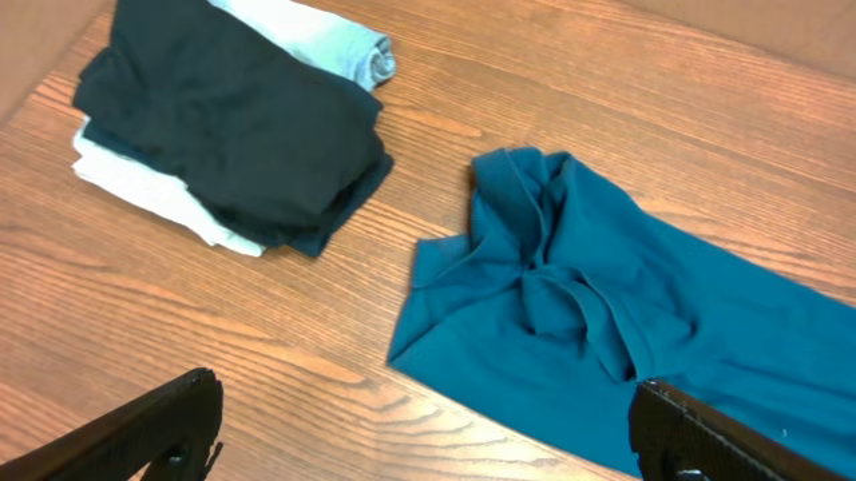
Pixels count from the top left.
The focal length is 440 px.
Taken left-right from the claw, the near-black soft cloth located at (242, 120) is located 16.3 cm left.
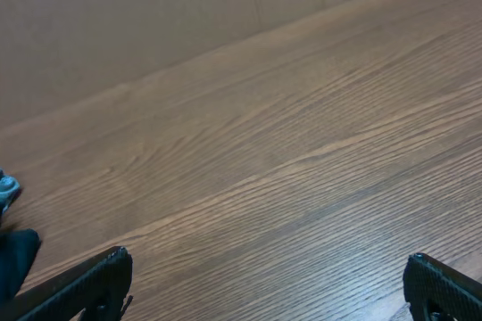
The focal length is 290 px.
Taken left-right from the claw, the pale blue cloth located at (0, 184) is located 33.5 cm left.
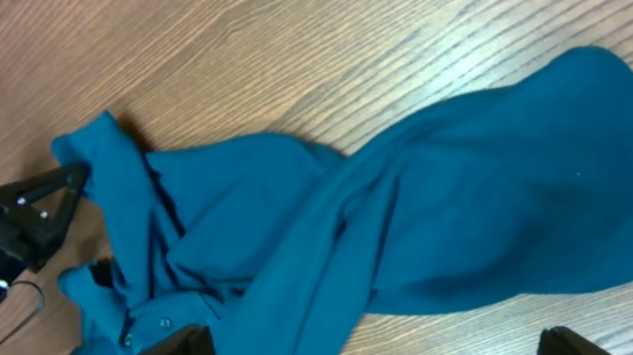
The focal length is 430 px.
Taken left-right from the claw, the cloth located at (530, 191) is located 11.5 cm right.
